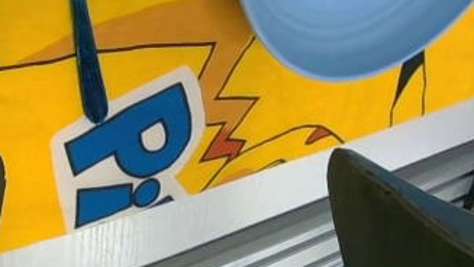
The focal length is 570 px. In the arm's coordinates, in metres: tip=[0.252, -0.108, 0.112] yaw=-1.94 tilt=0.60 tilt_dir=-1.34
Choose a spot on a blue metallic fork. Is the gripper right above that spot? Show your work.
Blue metallic fork: at (86, 51)
Going straight down, the gripper lands at: (41, 25)
Gap right in the image ≈ 0.017 m
Gap up in the image ≈ -0.017 m
Image right, in the arm's axes = (cos(yaw), sin(yaw)) = (cos(-1.94), sin(-1.94)) = (-0.361, -0.933)
Image up, in the arm's axes = (-sin(yaw), cos(yaw)) = (0.933, -0.361)
Move = gap right × image right + gap up × image up = 0.017 × (-0.361, -0.933) + (-0.017) × (0.933, -0.361) = (-0.022, -0.010) m
Target = tip + move = (0.252, -0.108) + (-0.022, -0.010) = (0.230, -0.118) m
Length of the move = √((-0.022)² + (-0.010)²) = 0.024 m
Lined up (within 0.02 m)? 0.024 ≥ 0.02, so no
